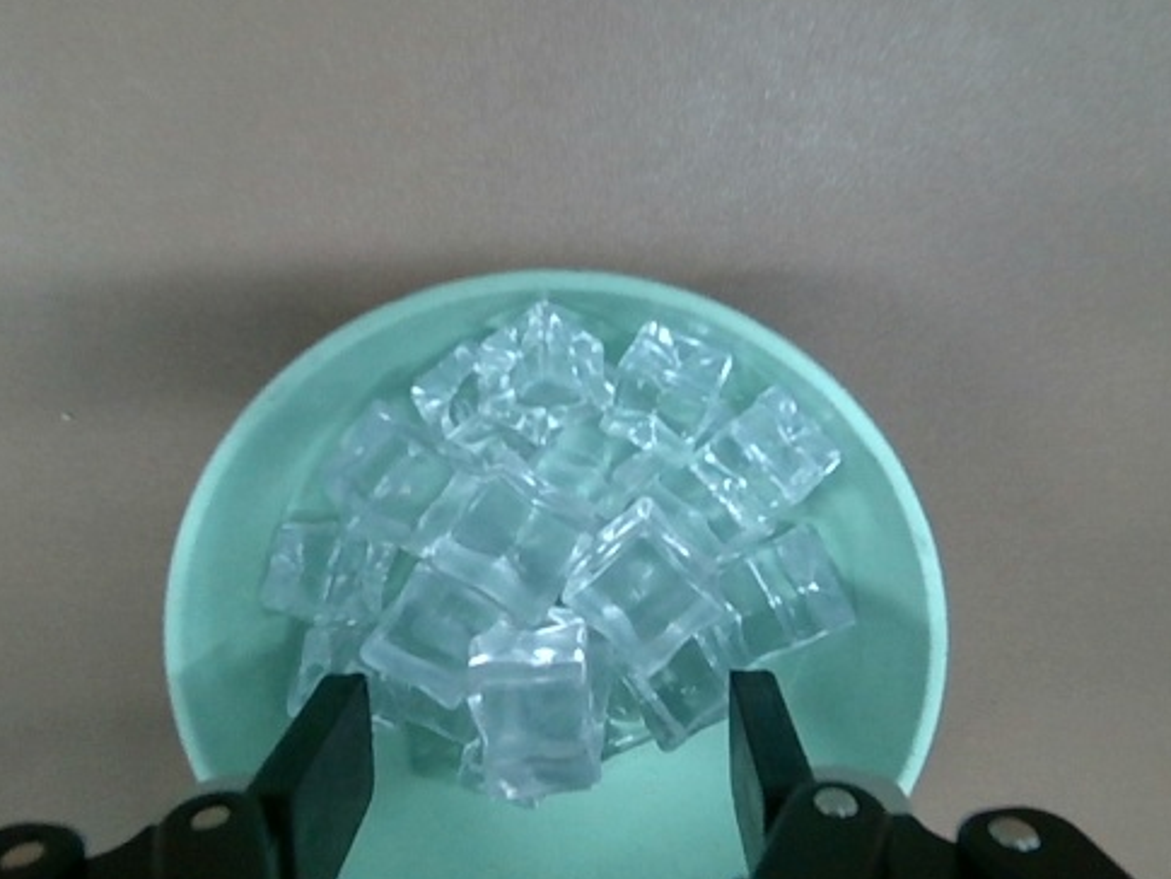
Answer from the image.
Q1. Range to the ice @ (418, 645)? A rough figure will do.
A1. It's 18 cm away.

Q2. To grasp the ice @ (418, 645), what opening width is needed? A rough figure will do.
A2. 2 cm or so.

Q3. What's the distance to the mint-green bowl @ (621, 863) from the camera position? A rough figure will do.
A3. It's about 19 cm away.

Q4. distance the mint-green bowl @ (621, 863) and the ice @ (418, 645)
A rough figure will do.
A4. 6 cm

